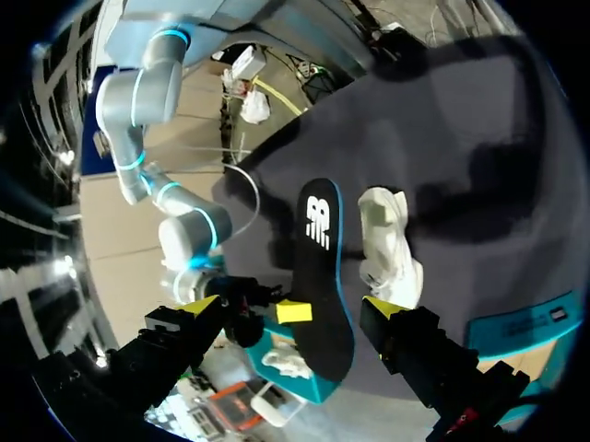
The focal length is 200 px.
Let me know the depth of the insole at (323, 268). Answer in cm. 20.2
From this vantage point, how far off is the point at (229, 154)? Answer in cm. 232.9
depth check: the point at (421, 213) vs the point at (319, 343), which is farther point at (421, 213)
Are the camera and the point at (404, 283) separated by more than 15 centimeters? Yep
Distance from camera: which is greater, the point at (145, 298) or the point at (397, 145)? point at (145, 298)
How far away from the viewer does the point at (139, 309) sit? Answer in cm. 146.9
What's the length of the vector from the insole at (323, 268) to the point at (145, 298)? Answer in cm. 222.4
